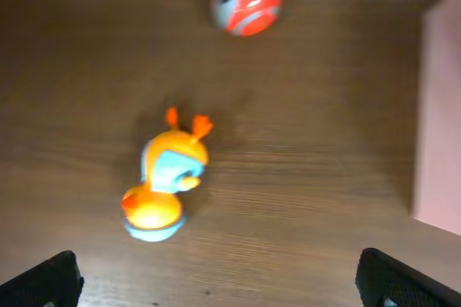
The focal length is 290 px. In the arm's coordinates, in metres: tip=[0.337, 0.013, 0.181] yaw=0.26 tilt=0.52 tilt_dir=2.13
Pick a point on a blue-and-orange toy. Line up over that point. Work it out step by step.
Blue-and-orange toy: at (176, 157)
Where the gripper would land: (256, 205)
Gap right in the picture ≈ -0.064 m
Gap up in the picture ≈ 0.045 m
Picture right, in the arm's axes = (cos(yaw), sin(yaw)) = (cos(0.26), sin(0.26)) = (0.966, 0.257)
Picture up, in the arm's axes = (-sin(yaw), cos(yaw)) = (-0.257, 0.966)
Move = gap right × picture right + gap up × picture up = -0.064 × (0.966, 0.257) + 0.045 × (-0.257, 0.966) = (-0.073, 0.027) m
New position = tip + move = (0.337, 0.013) + (-0.073, 0.027) = (0.264, 0.040) m
Distance to move = √((-0.073)² + 0.027²) = 0.078 m
Already lined up (within 0.02 m)? 0.078 ≥ 0.02, so no
